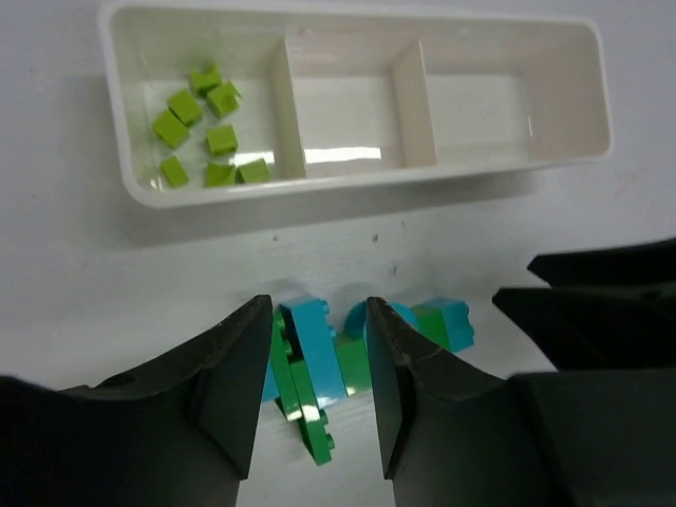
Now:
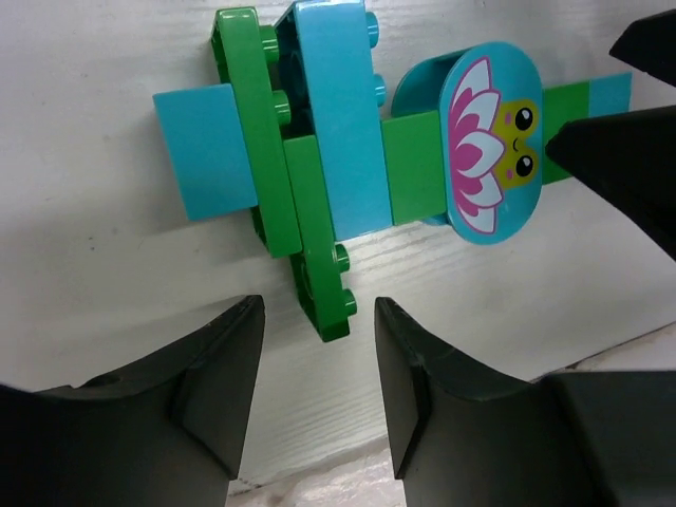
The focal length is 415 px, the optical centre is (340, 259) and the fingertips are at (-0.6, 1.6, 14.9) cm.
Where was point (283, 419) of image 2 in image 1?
out of view
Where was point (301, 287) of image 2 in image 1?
[304, 435]
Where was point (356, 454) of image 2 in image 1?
out of view
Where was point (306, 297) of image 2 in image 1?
[306, 440]
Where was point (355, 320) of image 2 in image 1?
[334, 454]
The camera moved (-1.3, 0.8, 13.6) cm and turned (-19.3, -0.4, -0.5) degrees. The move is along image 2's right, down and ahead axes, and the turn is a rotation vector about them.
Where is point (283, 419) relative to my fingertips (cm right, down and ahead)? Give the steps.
Match in image 1: out of view, so can't triangulate
Depth by eye ≈ 17.4 cm
Right of the camera = (x - centre x) × depth / focal length = (283 - 340) × 17.4 / 415 = -2.4 cm
Down from the camera = (y - centre y) × depth / focal length = (419 - 259) × 17.4 / 415 = 6.7 cm
Offset = (right, down, depth) - fingertips = (-2.4, 6.7, 17.4) - (-0.6, 1.6, 14.9) = (-1.8, 5.1, 2.5) cm
Between the fingers? no
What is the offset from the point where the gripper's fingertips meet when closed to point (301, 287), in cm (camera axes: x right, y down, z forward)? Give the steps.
Match in image 1: (304, 435)
Lens distortion: small
Without the rotation = (304, 435) rotated by (19.3, 0.4, 0.5) degrees = (309, 285)
Parallax in x = 309 - 301 = 8 px, too small to triangulate
Depth by eye ≈ 14.2 cm
Right of the camera = (x - centre x) × depth / focal length = (301 - 340) × 14.2 / 415 = -1.3 cm
Down from the camera = (y - centre y) × depth / focal length = (287 - 259) × 14.2 / 415 = 1.0 cm
Offset = (right, down, depth) - fingertips = (-1.3, 1.0, 14.2) - (-0.6, 1.6, 14.9) = (-0.7, -0.6, -0.7) cm
Between the fingers? yes
